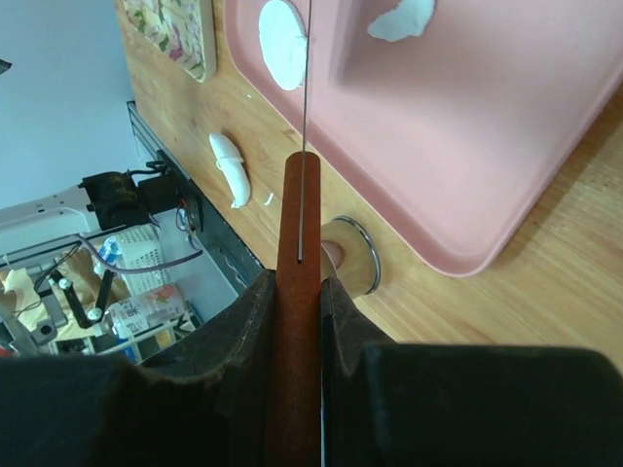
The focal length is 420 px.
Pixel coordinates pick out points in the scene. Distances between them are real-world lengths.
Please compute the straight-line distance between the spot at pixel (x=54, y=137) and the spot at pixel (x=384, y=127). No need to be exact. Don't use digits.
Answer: Eighty-five centimetres.
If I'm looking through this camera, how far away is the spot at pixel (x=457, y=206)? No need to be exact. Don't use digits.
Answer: Twenty-three centimetres.
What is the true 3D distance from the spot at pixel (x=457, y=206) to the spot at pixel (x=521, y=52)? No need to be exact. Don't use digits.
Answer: Eight centimetres.
